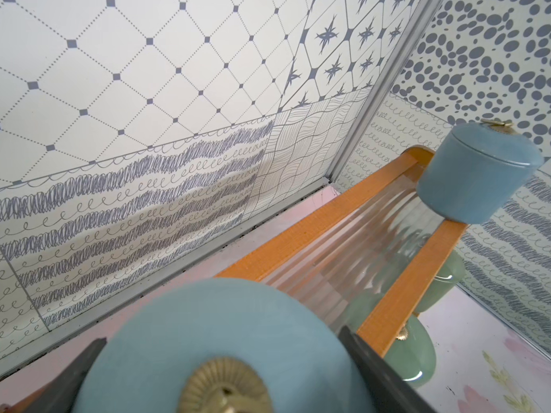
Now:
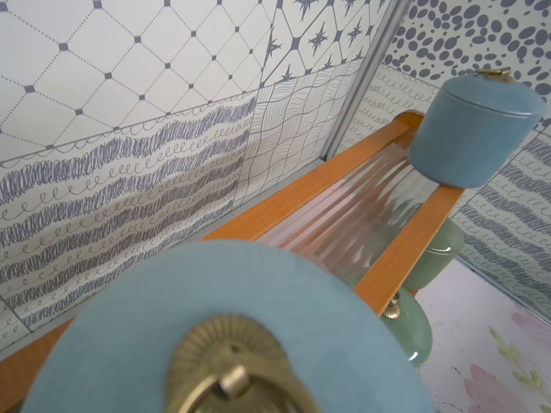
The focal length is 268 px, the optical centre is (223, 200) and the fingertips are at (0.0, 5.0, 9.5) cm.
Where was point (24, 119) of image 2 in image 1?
[74, 137]
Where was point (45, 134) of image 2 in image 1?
[89, 151]
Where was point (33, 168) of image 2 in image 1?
[75, 181]
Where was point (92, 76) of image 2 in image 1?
[137, 101]
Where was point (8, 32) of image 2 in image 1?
[74, 64]
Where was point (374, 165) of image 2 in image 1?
[385, 195]
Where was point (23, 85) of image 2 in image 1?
[79, 109]
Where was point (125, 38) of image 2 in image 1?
[168, 69]
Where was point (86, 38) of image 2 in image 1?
[136, 70]
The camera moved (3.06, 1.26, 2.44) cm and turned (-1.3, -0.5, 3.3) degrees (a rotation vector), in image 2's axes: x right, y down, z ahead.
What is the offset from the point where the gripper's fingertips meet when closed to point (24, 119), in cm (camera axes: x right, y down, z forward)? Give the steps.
Same point in image 1: (74, 137)
Lens distortion: small
Corrected for the turn = (74, 137) rotated by (1.3, 0.5, -3.3) degrees = (73, 140)
Disparity in x = 73 - 24 = 49 px
Pixels from centre = 73 - 223 = -150 px
Depth = (focal length * move right - pixels from centre * move ahead) / disparity = (268 * 3.06 - (-150) * 2.44) / 49 = (820.08 - (-366)) / 49 = 1186.08 / 49 = 24.2 cm
Right of the camera ~ -18.0 cm
Down from the camera ~ -6.9 cm
Offset = (right, down, depth) - fingertips = (-18.0, -6.9, 24.2) - (0.0, 5.0, 9.5) = (-18.0, -11.9, 14.7) cm
If I closed now, would that point be between the fingertips? no
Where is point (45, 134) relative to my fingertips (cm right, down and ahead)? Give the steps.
Same point in image 1: (89, 151)
Lens distortion: small
Corrected for the turn = (89, 151) rotated by (1.3, 0.5, -3.3) degrees = (89, 153)
Disparity in x = 89 - 45 = 44 px
Pixels from centre = 89 - 223 = -134 px
Depth = (focal length * move right - pixels from centre * move ahead) / disparity = (268 * 3.06 - (-134) * 2.44) / 44 = (820.08 - (-326.96)) / 44 = 1147.04 / 44 = 26.1 cm
Right of the camera ~ -17.4 cm
Down from the camera ~ -6.0 cm
Offset = (right, down, depth) - fingertips = (-17.4, -6.0, 26.1) - (0.0, 5.0, 9.5) = (-17.4, -11.0, 16.6) cm
If I closed now, would that point be between the fingertips? no
